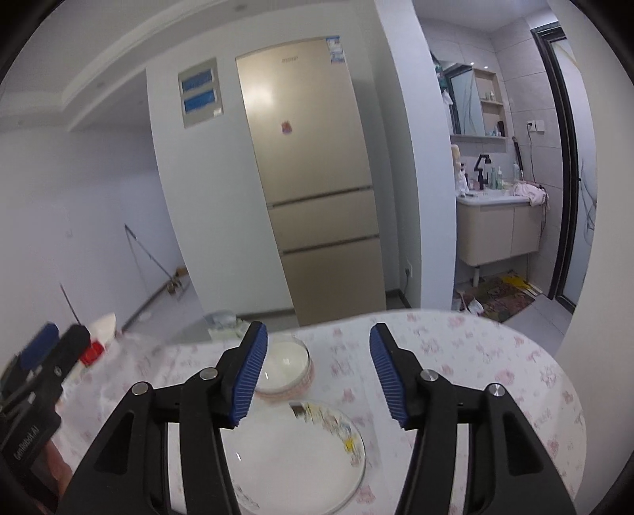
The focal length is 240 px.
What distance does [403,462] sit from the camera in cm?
24.0

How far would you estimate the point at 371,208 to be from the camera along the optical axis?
1.130 meters

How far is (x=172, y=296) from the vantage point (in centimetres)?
276.1

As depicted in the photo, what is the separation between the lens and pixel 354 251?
3.970 feet

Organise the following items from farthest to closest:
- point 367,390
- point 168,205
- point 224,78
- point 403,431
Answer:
point 168,205
point 224,78
point 367,390
point 403,431

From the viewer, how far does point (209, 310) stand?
6.579 feet

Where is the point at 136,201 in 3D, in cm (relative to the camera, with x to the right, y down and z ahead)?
(-242.3, -85.8, 255.1)

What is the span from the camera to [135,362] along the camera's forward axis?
0.450m

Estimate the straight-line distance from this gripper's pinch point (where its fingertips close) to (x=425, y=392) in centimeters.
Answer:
7.2

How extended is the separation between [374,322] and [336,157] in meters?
0.792

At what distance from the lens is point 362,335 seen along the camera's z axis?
0.534 m

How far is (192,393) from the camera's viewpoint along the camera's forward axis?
63 millimetres

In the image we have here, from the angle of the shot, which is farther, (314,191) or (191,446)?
(314,191)

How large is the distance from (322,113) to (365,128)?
606 millimetres

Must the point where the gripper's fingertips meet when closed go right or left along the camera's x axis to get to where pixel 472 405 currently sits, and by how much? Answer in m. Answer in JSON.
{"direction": "right", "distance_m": 0.052}

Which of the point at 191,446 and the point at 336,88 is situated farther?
the point at 336,88

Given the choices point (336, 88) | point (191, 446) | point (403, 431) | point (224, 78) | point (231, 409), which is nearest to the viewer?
point (191, 446)

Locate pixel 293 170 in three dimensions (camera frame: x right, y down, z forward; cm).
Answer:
(-10.5, -43.7, 106.5)

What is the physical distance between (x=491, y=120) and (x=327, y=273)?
1.778 metres

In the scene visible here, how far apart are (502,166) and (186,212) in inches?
99.98

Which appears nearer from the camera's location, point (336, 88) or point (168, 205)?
point (336, 88)

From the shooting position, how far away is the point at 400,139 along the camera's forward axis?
1.205m

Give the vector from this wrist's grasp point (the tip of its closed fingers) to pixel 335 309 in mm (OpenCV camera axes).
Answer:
(109, 211, 1215)

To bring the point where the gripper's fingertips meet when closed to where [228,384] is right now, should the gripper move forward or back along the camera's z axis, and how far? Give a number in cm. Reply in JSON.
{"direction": "back", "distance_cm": 5.8}

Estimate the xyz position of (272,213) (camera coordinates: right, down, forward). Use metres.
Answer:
(-0.211, -0.249, 1.146)

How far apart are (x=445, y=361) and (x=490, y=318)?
1.388 m

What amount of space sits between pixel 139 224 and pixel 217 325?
84.21 inches
